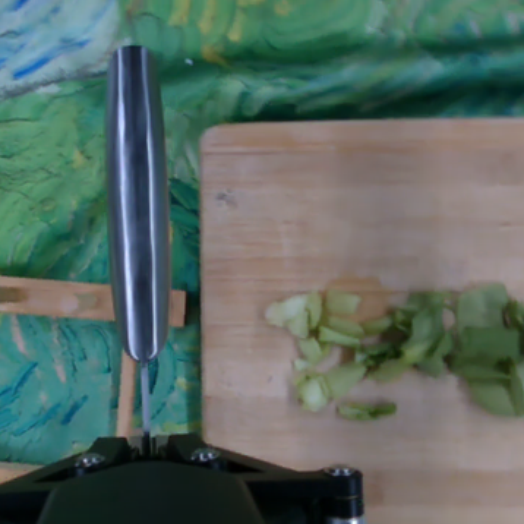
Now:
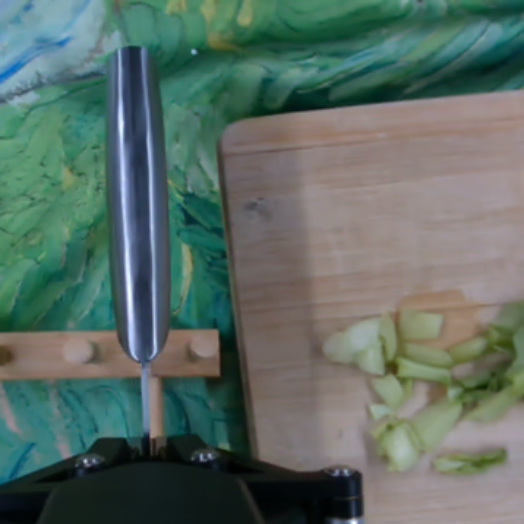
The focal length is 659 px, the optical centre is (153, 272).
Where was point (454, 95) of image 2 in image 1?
[397, 119]
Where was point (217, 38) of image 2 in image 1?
[209, 50]
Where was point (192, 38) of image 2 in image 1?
[189, 49]
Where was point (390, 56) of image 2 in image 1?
[346, 81]
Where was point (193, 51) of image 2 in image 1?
[188, 61]
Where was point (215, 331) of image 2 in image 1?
[184, 292]
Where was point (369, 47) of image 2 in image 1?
[330, 73]
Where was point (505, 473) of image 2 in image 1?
[394, 422]
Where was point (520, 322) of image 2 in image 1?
[421, 308]
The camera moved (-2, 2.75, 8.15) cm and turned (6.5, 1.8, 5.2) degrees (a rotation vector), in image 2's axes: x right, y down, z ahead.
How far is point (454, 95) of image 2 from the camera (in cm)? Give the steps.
In image 1: (397, 119)
Lens distortion: small
With the camera's turn undone = (397, 119) rotated by (-6.5, -1.8, -5.2) degrees = (358, 177)
Disparity in x = 358 − 454 = -96 px
Pixels from centre = 358 − 153 = 205 px
Depth = (focal length × move right − pixels from centre × move ahead) ÷ disparity = (659 × (-2) − 205 × 8.15) ÷ (-96) = (-1318 − 1670.75) ÷ (-96) = -2988.75 ÷ (-96) = 31.1 cm
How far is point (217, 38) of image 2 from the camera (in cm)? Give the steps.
In image 1: (209, 50)
Lens distortion: small
With the camera's turn undone = (209, 50) rotated by (-6.5, -1.8, -5.2) degrees = (170, 128)
Disparity in y = 128 − 38 = 90 px
Pixels from centre = 128 − 272 = -144 px
Depth = (focal length × move down − pixels from centre × move ahead) ÷ disparity = (659 × 2.75 − (-144) × 8.15) ÷ 90 = (1812.25 − (-1173.6)) ÷ 90 = 2985.85 ÷ 90 = 33.2 cm
